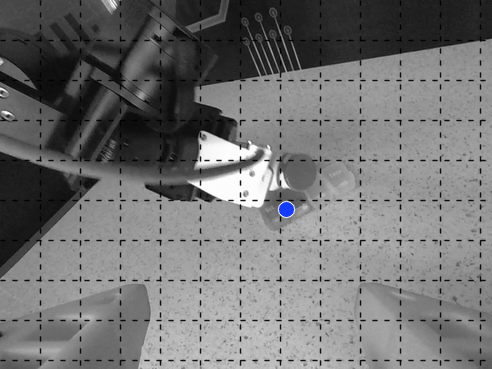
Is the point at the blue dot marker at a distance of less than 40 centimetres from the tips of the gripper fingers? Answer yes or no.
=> Yes
